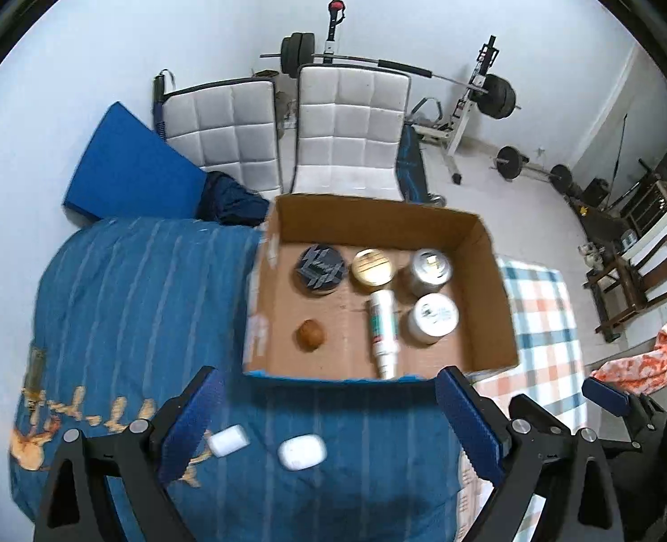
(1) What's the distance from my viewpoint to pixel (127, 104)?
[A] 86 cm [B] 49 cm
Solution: B
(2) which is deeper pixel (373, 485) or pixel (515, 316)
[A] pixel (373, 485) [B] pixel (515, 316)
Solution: B
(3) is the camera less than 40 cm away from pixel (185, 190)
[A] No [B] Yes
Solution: A
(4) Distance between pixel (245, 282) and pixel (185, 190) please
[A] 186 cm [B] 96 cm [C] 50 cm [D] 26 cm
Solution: C
